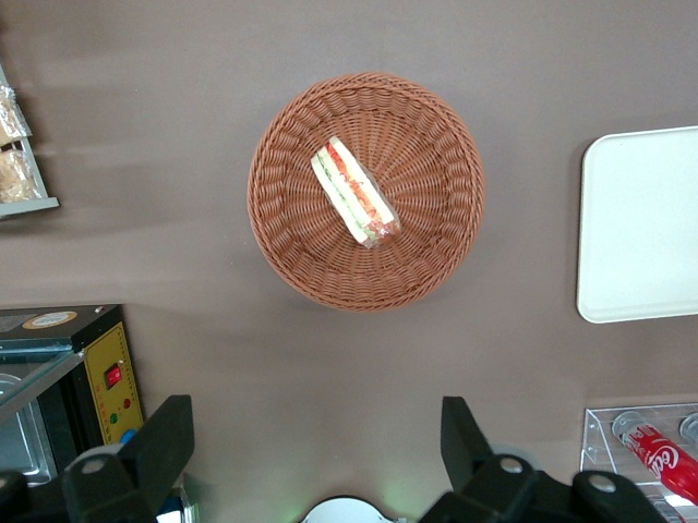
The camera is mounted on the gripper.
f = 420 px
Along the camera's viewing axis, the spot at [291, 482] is 70.3 centimeters out.
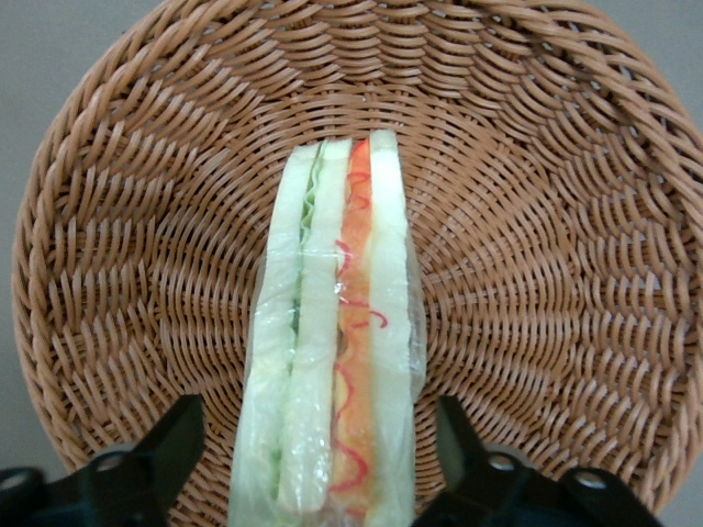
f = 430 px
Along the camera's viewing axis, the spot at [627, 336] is 19.0 centimeters out.
